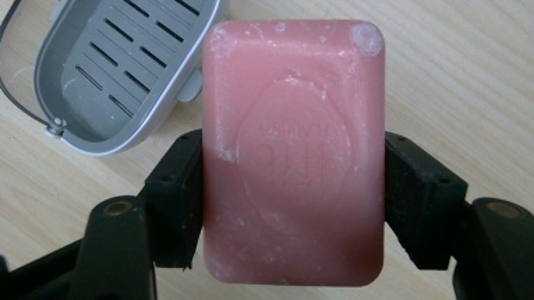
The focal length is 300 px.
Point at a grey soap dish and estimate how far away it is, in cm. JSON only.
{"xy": [102, 31], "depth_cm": 17.7}
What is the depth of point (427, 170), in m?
0.072
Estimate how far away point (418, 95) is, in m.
0.198
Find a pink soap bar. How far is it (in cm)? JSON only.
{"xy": [293, 129], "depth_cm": 8.1}
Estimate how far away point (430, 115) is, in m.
0.199
